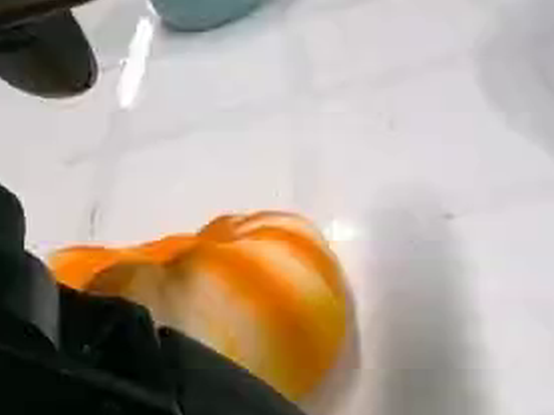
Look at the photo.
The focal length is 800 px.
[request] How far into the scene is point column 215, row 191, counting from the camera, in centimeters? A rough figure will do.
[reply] approximately 31 cm
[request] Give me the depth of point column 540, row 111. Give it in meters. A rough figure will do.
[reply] approximately 0.29 m
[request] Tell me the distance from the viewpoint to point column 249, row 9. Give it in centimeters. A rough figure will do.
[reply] approximately 43 cm
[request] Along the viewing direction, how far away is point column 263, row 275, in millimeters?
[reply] approximately 200 mm
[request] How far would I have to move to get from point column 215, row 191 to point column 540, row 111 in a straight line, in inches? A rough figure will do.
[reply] approximately 5 in
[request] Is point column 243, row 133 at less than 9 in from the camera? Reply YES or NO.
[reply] NO
